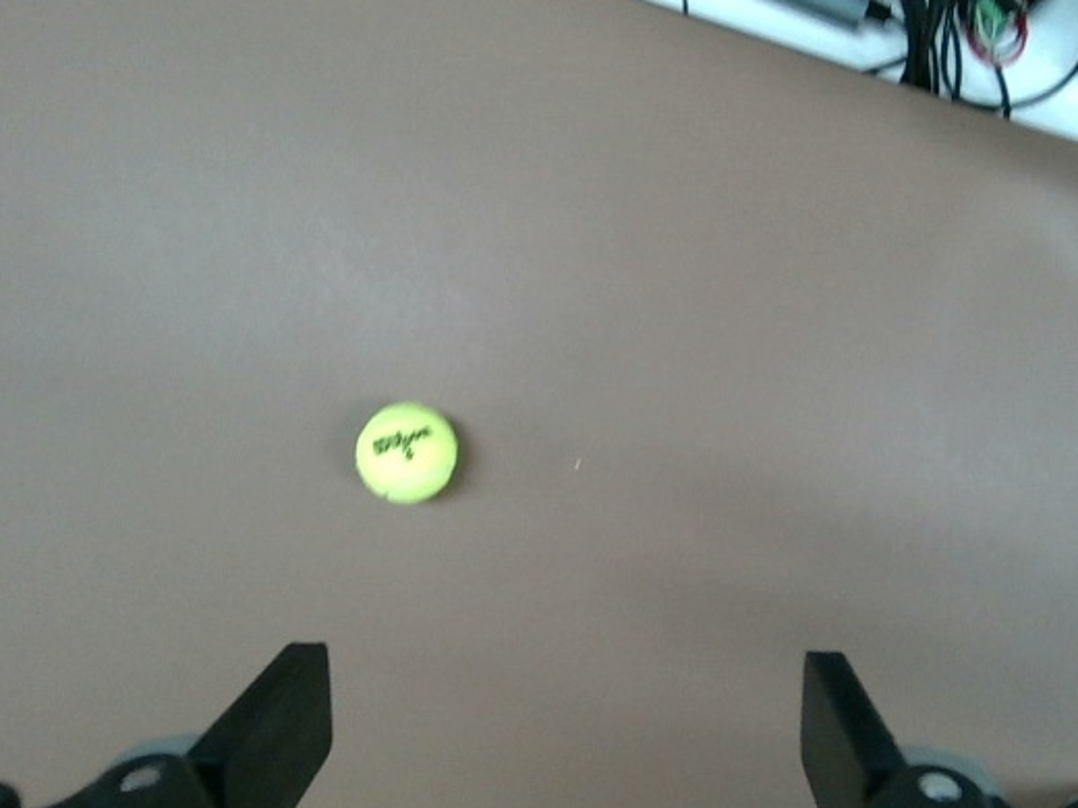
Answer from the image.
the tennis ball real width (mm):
66
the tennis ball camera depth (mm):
544
